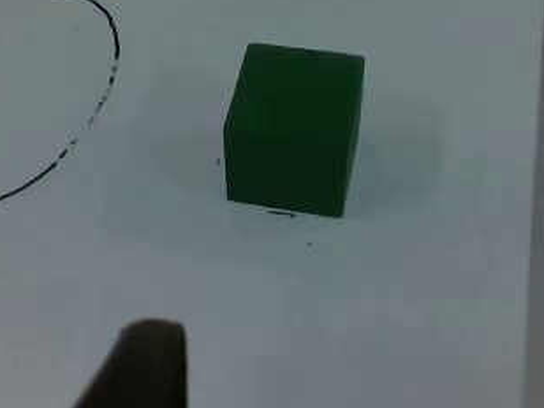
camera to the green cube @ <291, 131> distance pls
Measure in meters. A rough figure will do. 0.41 meters
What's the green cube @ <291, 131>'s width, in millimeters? 50 millimeters
